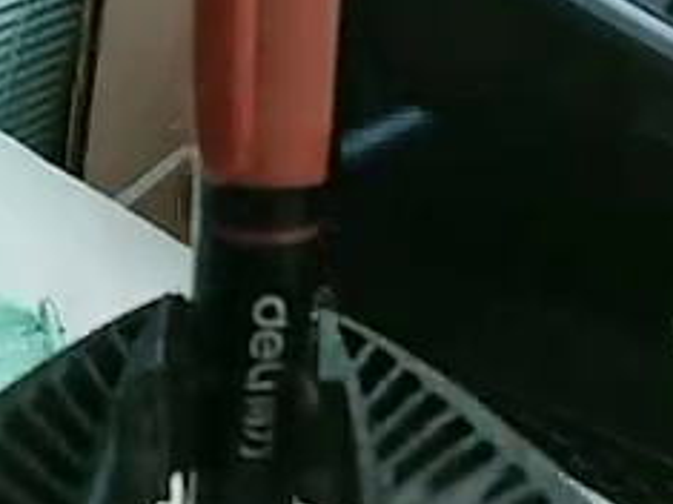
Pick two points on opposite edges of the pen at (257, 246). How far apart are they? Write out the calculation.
Actual size ≈ 1.2 cm
Edge pixels: (194, 242), (317, 250)
Apparent size = √((317 − 194)² + (250 − 242)²) = 123 px
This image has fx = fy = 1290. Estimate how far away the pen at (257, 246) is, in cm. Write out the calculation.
Depth = focal length × actual size / apparent size = 1290 × 1.2 / 123 = 12.6 cm
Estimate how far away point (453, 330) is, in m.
0.72
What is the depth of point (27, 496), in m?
0.10
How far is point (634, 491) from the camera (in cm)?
70.0
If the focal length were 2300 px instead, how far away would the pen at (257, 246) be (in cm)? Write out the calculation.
Depth = focal length × actual size / apparent size = 2300 × 1.2 / 123 = 22.4 cm
